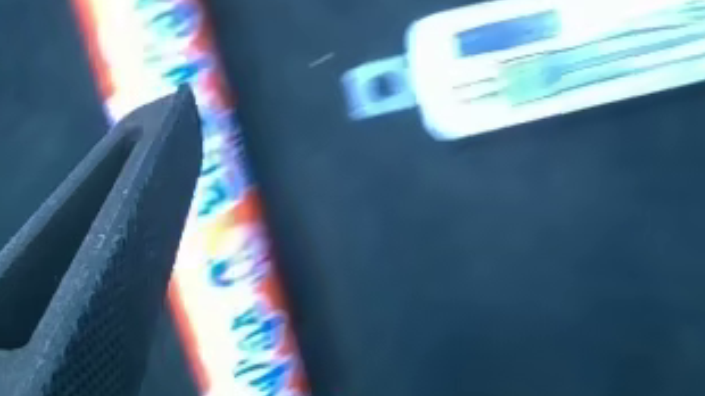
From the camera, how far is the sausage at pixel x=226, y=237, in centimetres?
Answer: 20.8 centimetres
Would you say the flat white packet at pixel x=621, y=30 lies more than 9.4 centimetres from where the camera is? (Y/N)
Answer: Y
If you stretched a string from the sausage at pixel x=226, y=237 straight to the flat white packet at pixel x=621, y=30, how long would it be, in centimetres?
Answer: 12.8 centimetres
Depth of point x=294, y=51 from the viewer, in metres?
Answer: 0.218 metres
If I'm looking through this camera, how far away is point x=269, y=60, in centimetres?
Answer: 21.9 centimetres
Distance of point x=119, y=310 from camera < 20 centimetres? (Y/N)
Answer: Y
